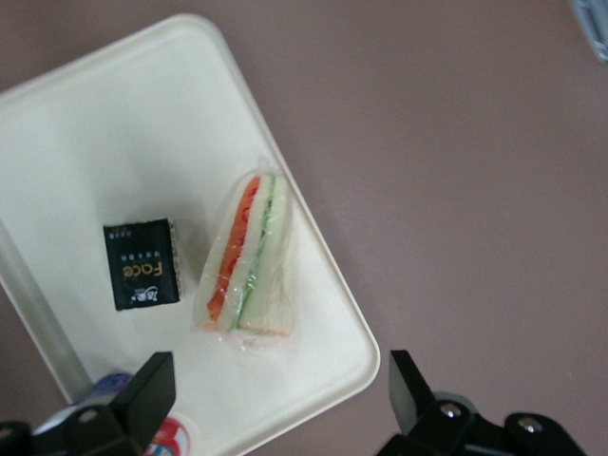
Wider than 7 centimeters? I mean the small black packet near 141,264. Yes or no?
no
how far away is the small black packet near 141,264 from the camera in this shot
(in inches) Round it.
Depth: 12 inches.
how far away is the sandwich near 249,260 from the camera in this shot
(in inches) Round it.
Approximately 13 inches.
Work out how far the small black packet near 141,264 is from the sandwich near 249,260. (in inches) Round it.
My estimate is 4 inches.
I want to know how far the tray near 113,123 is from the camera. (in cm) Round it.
33 centimeters.
